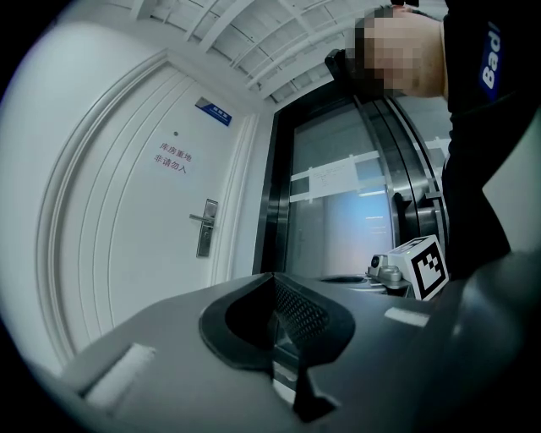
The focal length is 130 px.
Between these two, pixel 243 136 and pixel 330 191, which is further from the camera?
pixel 243 136

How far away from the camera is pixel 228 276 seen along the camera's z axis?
0.691m

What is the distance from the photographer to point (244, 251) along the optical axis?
2.702 feet

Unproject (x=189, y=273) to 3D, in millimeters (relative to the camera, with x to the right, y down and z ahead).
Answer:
(-444, 318, 575)

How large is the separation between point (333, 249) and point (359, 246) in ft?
0.488

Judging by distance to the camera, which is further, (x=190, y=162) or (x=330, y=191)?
(x=330, y=191)

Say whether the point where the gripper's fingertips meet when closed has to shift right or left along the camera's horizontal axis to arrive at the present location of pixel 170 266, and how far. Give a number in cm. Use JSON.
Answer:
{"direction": "left", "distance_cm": 51.9}

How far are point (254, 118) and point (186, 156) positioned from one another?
755mm

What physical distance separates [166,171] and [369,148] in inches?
48.04

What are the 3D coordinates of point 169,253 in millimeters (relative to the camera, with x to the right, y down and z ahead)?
(-513, 194, 516)

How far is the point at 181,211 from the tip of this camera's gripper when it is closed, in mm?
688

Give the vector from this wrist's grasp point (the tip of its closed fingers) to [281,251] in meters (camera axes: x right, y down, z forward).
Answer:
(0.059, 0.218, 0.793)

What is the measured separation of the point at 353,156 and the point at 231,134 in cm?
90.9

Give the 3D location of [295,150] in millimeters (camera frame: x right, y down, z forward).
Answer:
(213, -604, 1109)

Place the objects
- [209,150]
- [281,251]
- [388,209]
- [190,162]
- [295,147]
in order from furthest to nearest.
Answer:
[295,147]
[281,251]
[209,150]
[190,162]
[388,209]

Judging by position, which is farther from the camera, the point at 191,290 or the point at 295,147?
the point at 295,147

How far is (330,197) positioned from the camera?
782mm

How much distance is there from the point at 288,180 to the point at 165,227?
0.917 metres

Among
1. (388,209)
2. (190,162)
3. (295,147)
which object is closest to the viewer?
(388,209)

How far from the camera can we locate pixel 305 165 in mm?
984

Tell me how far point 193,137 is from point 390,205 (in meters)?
1.182

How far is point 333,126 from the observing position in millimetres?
898

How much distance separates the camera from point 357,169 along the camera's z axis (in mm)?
696

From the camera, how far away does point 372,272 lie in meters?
0.159

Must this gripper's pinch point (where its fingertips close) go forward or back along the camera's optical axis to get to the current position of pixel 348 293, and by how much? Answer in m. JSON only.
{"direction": "back", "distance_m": 0.044}

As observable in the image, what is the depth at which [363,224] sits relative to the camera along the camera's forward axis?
24.06 inches

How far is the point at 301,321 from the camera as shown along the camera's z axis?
0.071m
